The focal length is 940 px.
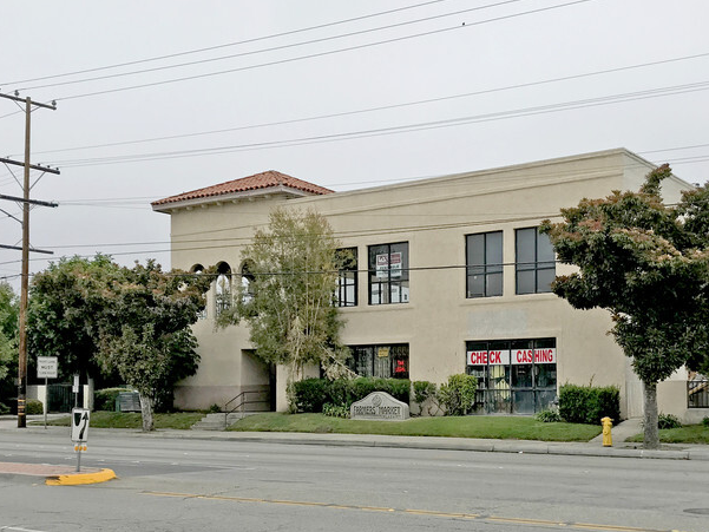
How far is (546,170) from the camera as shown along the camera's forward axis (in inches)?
1243

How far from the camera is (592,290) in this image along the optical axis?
23660 mm

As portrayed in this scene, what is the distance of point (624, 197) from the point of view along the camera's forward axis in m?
23.5

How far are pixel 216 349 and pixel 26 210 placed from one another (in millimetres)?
9560

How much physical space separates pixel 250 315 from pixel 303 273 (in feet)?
8.87

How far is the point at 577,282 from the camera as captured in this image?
2406cm

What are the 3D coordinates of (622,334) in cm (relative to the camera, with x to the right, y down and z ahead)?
(690, 176, 2397)

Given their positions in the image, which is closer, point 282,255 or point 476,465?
point 476,465

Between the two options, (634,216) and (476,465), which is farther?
(634,216)

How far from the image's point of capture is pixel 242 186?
39691 millimetres

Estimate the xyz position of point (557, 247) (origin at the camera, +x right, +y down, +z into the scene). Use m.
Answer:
(5.16, -0.48, 23.79)

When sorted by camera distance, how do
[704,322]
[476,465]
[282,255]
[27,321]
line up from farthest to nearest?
[27,321], [282,255], [704,322], [476,465]

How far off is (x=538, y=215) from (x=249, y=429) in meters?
12.7

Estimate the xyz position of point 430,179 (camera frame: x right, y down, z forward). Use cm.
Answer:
(277, -315, 3453)

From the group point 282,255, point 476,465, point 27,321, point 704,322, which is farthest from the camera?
point 27,321

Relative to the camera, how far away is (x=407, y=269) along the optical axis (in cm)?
3530

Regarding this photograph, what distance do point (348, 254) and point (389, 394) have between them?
19.7ft

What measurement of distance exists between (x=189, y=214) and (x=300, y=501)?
2960cm

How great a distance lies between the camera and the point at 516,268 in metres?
32.4

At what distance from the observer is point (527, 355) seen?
31.9 metres

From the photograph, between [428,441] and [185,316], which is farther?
[185,316]

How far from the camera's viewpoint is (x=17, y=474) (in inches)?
669

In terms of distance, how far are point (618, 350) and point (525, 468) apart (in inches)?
480
